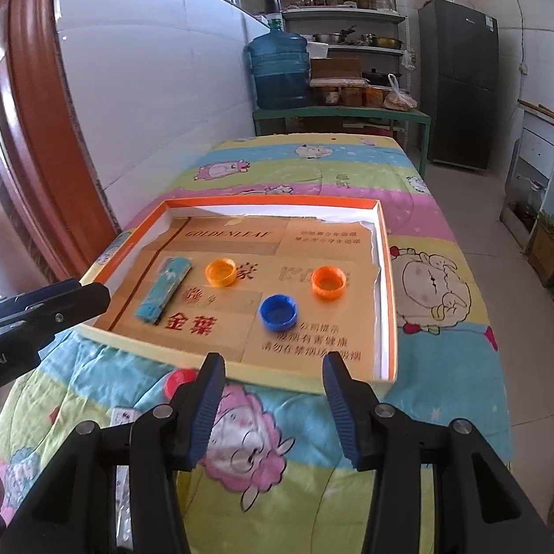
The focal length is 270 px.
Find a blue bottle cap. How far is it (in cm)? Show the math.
Location: (277, 310)
Edges: (261, 318), (296, 307)
Size in the image = √((296 - 261)² + (318 - 307)²) = 37 px
Physical size ≈ 3.1 cm
Depth = focal length · physical size / size in the image = 270 · 3.1 / 37 = 22.6 cm
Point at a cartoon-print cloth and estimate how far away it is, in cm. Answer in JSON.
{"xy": [274, 485], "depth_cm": 14.0}
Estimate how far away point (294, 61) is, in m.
0.885
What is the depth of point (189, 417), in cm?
7.7
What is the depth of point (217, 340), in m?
0.223
